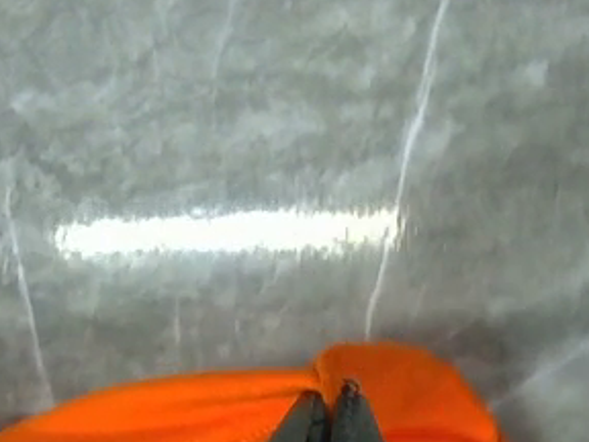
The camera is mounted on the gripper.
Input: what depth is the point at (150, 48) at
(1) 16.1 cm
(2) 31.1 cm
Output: 2
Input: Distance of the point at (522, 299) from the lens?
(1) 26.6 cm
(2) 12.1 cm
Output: 1
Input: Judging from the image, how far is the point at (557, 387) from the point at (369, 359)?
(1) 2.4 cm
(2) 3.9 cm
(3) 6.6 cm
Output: 3
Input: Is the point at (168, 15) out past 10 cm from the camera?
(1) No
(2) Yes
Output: 2
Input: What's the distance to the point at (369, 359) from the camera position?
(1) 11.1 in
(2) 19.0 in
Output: 1
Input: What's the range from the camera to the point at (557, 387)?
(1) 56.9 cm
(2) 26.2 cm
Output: 2
